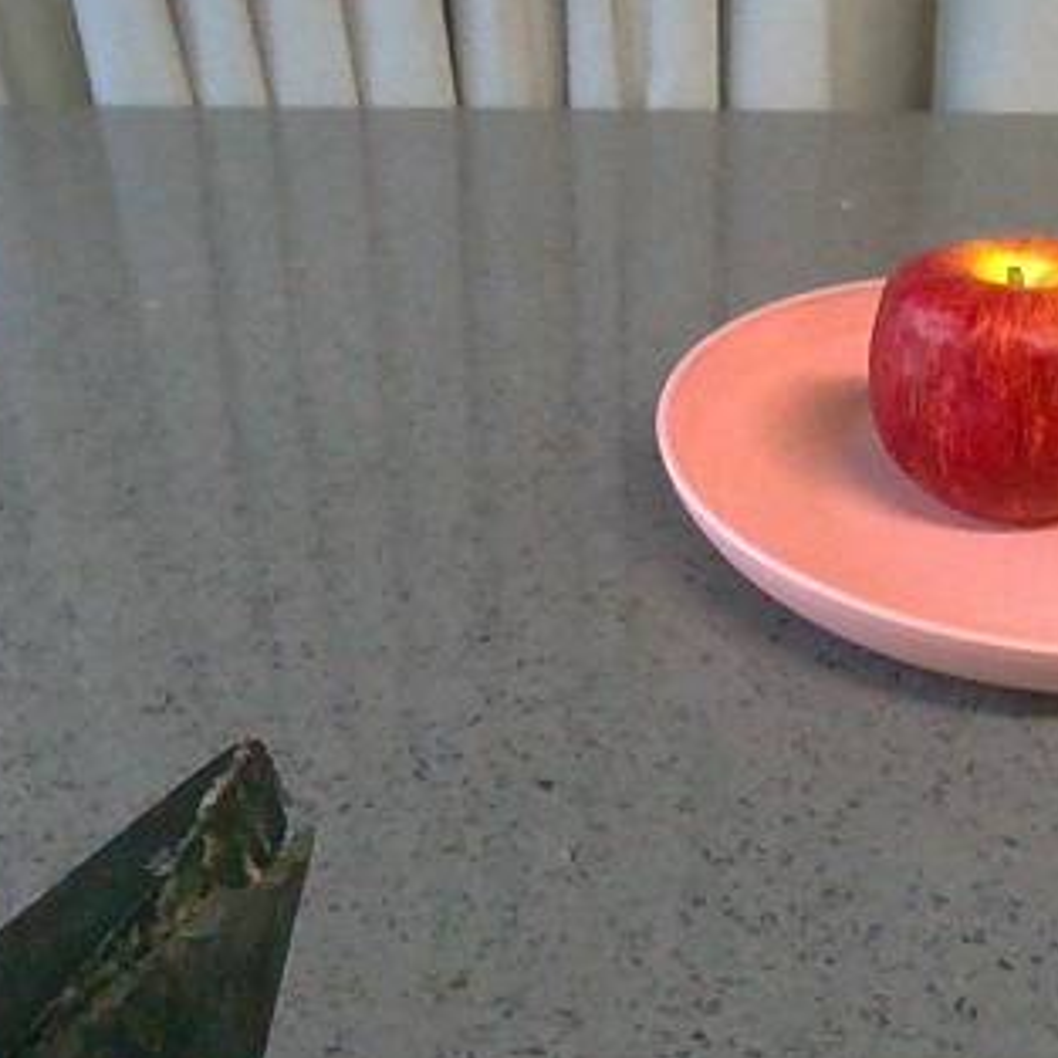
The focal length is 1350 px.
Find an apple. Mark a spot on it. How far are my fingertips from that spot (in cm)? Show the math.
Where the fingertips would meet: pixel (823, 760), depth ≈ 10.2 cm
Apple: pixel (1012, 339), depth ≈ 30.9 cm
Forward = object depth − fingertip depth = 30.9 − 10.2 = 20.7 cm
Right of the fingertips ≈ 6.1 cm
Down from the fingertips ≈ -5.2 cm
Straight-line distance = √(forward² + right² + down²) = √(20.7² + 6.1² + (-5.2)²) = 22.2 cm
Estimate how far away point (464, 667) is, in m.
0.300
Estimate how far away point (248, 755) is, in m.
0.094
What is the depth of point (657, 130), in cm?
67.6
